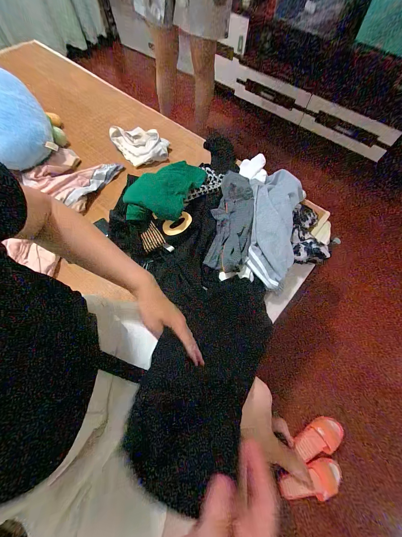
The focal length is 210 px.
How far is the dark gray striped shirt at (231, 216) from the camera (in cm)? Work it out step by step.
Edges: (238, 173), (224, 271)
Actual size across the line of sight ≈ 28.8 cm
Apparent size = √((238 - 224)² + (271 - 173)²) = 99 px
Distance = focal length × actual size / apparent size = 210 × 28.8 / 99 = 61.1 cm
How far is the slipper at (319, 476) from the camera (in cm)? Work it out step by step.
Edges: (282, 496), (340, 469)
Actual size across the line of sight ≈ 21.9 cm
Apparent size = √((340 - 282)² + (496 - 469)²) = 64 px
Distance = focal length × actual size / apparent size = 210 × 21.9 / 64 = 71.9 cm
